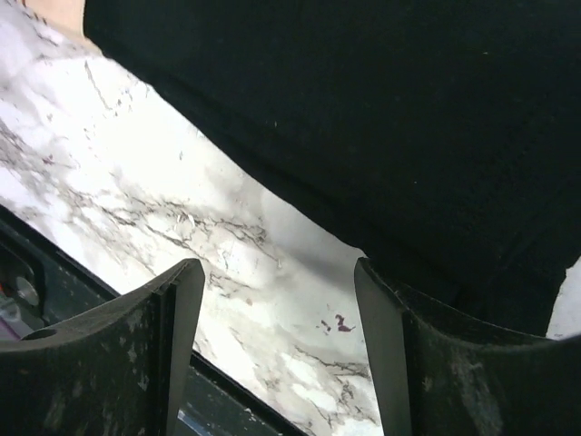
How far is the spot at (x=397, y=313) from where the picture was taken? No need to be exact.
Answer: I'd estimate 4 in.
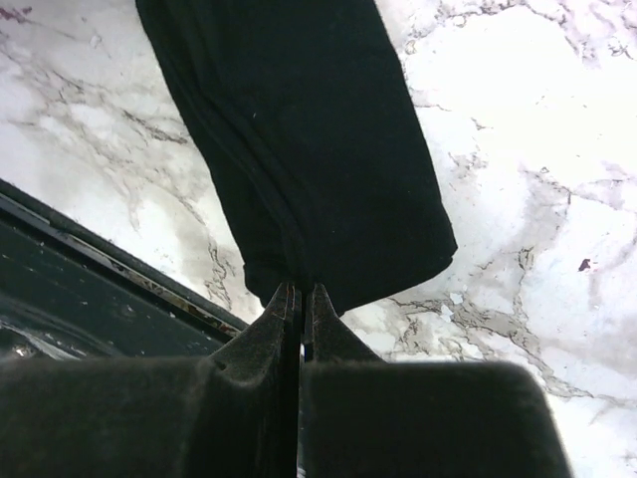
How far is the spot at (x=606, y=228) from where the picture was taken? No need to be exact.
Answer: I'd estimate 8 in.
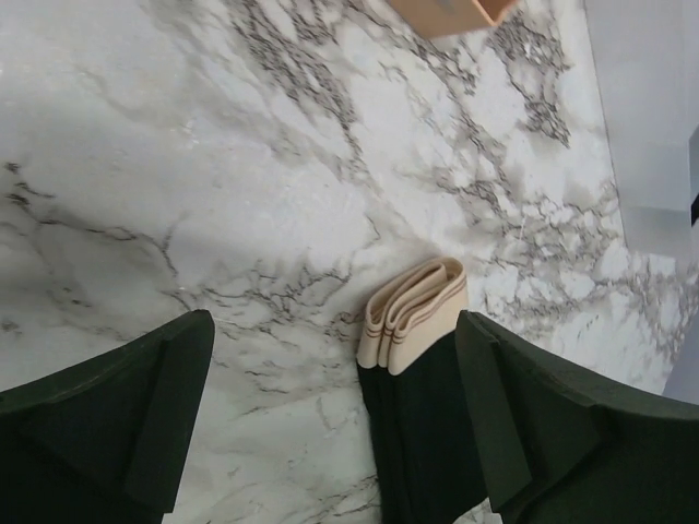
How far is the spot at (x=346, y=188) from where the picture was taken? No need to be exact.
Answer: I'd estimate 8 in.
